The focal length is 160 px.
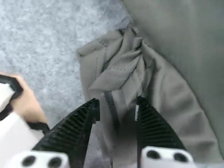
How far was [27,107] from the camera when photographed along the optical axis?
0.501 ft

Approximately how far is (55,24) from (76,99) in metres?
0.062

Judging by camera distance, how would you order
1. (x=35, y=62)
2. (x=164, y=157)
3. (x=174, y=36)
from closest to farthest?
(x=164, y=157), (x=174, y=36), (x=35, y=62)

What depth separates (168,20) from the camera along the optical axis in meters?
0.101

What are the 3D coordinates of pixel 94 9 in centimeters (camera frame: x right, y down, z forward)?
(-1.0, -4.7, 10.4)

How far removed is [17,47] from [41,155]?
3.40 inches

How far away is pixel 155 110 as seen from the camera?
0.358 ft

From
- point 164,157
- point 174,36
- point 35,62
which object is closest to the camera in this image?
point 164,157

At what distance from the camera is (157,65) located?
11.3 centimetres

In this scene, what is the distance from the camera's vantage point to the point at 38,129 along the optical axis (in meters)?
0.157

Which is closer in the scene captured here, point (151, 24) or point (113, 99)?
point (151, 24)

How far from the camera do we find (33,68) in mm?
129

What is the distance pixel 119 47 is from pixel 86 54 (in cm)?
2.6

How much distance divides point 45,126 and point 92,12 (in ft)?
0.384

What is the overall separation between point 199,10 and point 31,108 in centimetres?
15.7

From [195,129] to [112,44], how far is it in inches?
3.81

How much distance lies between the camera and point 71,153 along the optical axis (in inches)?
3.15

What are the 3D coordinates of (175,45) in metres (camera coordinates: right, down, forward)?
(0.044, -0.024, 0.108)

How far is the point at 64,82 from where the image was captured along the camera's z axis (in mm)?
133

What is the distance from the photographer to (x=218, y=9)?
9.4 cm

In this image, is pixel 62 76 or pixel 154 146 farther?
pixel 62 76

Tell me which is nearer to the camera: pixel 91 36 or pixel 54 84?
pixel 91 36

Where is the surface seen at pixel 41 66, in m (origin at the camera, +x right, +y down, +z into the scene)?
(-0.055, -0.012, 0.128)
